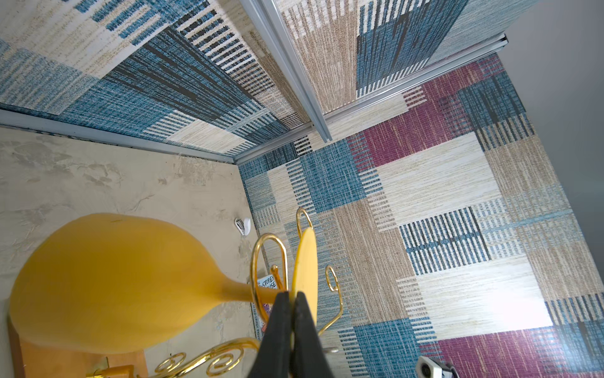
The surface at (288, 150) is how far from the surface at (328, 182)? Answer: 19.7 cm
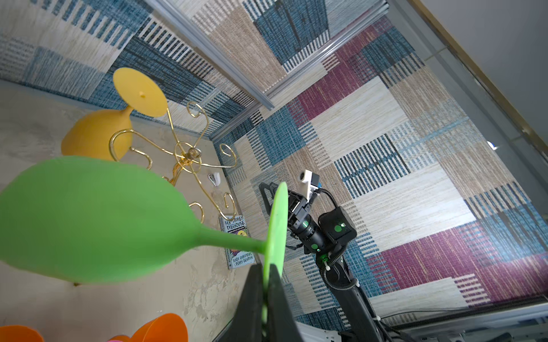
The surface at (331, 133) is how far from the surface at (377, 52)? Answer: 33.8 cm
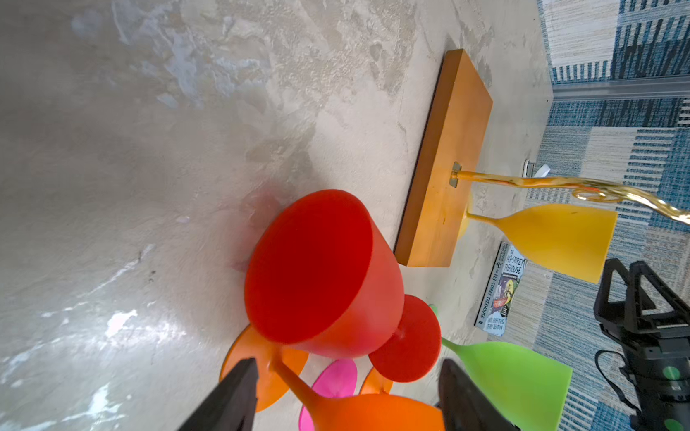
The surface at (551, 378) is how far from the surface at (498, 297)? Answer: 39.4 cm
